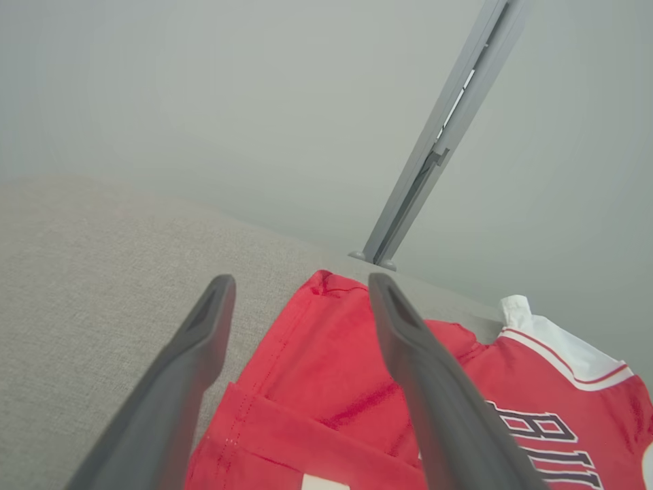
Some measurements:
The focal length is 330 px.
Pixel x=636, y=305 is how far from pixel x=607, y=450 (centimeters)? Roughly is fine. 67 cm.
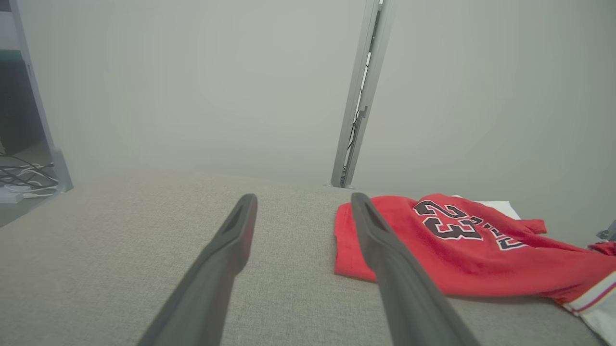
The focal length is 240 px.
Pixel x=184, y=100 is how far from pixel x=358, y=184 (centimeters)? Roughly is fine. 59 cm.
